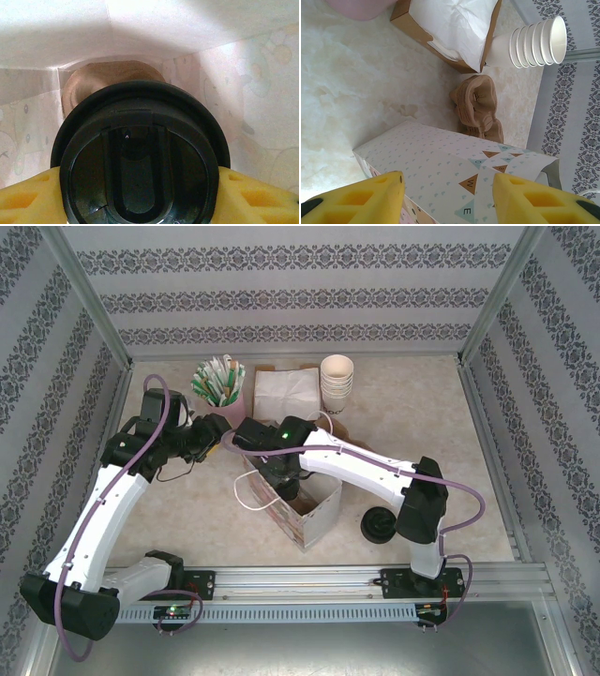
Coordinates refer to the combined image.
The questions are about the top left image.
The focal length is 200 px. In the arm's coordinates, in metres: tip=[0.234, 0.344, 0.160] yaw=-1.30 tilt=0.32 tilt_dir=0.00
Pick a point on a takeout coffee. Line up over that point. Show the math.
Takeout coffee: pixel (140, 158)
Where the gripper would land: (138, 180)
Gap right in the image: about 0.000 m
Gap up in the image: about 0.015 m
Image right, in the arm's axes = (cos(yaw), sin(yaw)) = (cos(-1.30), sin(-1.30)) = (0.267, -0.964)
Image up, in the arm's axes = (-sin(yaw), cos(yaw)) = (0.964, 0.267)
Move = gap right * image right + gap up * image up = 0.000 * (0.267, -0.964) + 0.015 * (0.964, 0.267) = (0.014, 0.004) m
Goal = tip + move = (0.234, 0.344) + (0.014, 0.004) = (0.248, 0.348) m
Length of the move = sqrt(0.014^2 + 0.004^2) = 0.015 m
Already lined up (within 0.02 m)? 0.015 < 0.02, so yes
